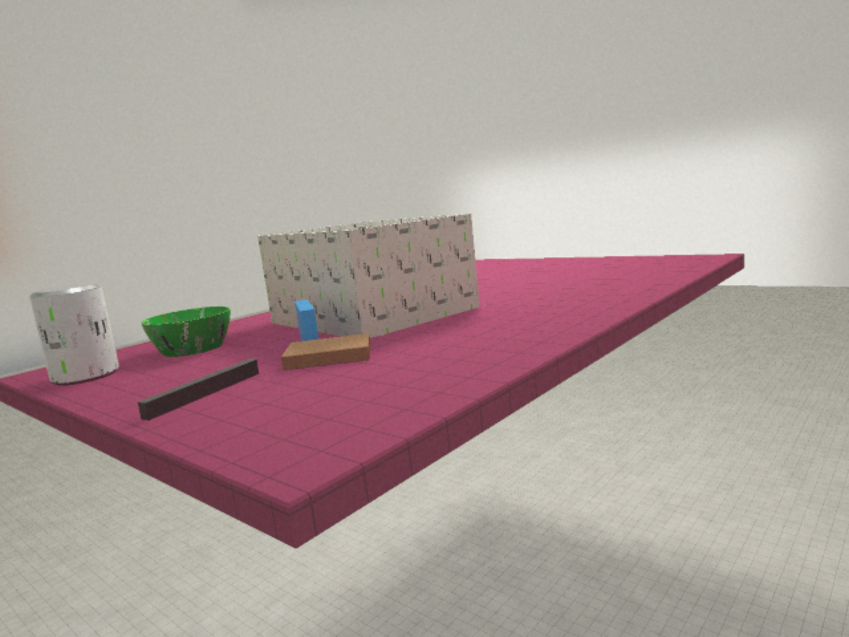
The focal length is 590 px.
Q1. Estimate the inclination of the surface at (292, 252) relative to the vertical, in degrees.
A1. 0 deg

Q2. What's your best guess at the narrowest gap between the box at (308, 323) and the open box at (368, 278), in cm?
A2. 2.1 cm

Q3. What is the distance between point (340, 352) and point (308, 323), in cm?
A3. 9.0 cm

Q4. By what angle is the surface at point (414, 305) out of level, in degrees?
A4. 90 deg

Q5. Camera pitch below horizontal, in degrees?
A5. 11 deg

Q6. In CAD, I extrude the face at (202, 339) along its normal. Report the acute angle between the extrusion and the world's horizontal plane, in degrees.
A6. 24 deg

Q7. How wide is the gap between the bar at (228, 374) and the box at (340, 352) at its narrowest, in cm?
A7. 2.6 cm

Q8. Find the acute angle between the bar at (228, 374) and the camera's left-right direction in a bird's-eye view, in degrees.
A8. 61 deg

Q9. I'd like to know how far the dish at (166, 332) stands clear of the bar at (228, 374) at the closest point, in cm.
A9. 15.4 cm

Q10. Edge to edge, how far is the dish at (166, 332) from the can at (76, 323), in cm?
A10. 4.1 cm

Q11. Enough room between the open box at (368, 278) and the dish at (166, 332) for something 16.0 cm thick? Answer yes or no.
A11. no

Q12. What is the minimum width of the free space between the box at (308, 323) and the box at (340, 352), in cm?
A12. 0.8 cm

